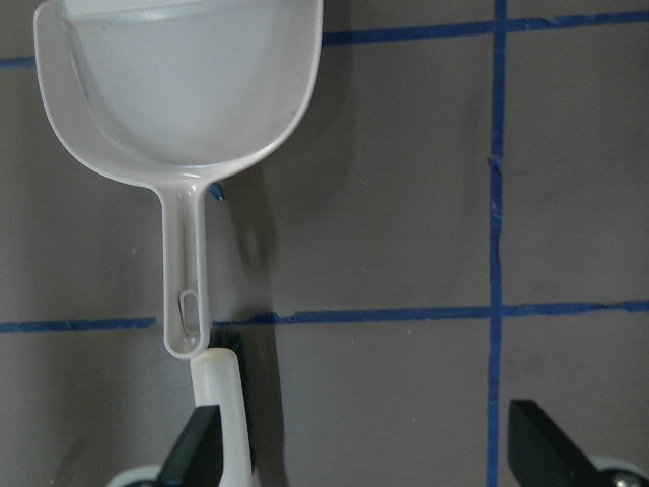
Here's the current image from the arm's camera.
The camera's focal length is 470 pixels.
How should the jaws travel relative to themselves to get to the cream plastic dustpan at column 167, row 93?
=> 147 mm to the left / 157 mm up / 258 mm forward
